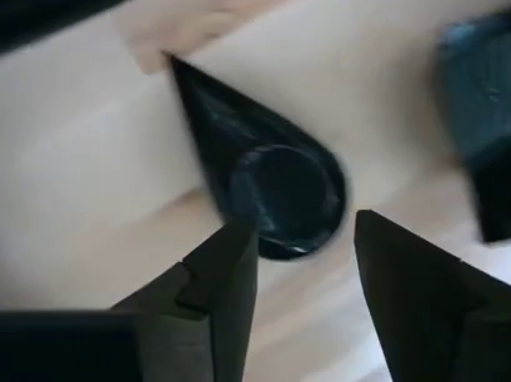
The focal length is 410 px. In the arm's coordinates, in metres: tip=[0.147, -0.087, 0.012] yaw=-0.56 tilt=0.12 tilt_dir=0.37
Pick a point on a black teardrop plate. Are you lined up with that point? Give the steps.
Black teardrop plate: pixel (274, 175)
Spot straight below the gripper: (291, 183)
Gap right in the picture ≈ -0.007 m
Gap up in the picture ≈ 0.003 m
Picture right, in the arm's axes = (cos(yaw), sin(yaw)) = (cos(-0.56), sin(-0.56)) = (0.847, -0.531)
Picture up, in the arm's axes = (-sin(yaw), cos(yaw)) = (0.531, 0.847)
Move = gap right · picture right + gap up · picture up = -0.007 · (0.847, -0.531) + 0.003 · (0.531, 0.847) = (-0.004, 0.006) m
Target = tip + move = (0.147, -0.087) + (-0.004, 0.006) = (0.143, -0.081) m
Length of the move = √((-0.004)² + 0.006²) = 0.007 m
Lined up (within 0.02 m)? 0.007 < 0.02, so yes
